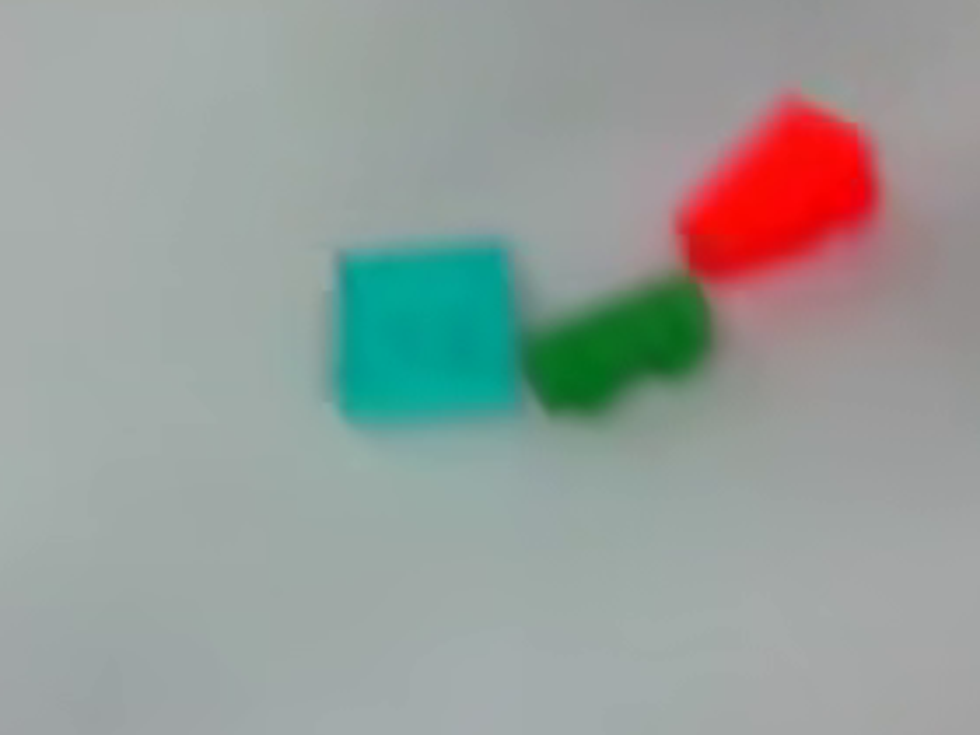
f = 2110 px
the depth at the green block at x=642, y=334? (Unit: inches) The depth is 14.3 inches.
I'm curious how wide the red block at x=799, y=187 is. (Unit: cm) 2.2 centimetres
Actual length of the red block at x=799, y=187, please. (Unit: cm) Roughly 3.5 centimetres at its longest.
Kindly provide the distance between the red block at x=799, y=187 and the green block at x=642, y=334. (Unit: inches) Just about 1.5 inches.
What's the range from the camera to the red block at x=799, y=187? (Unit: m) Maybe 0.370 metres.
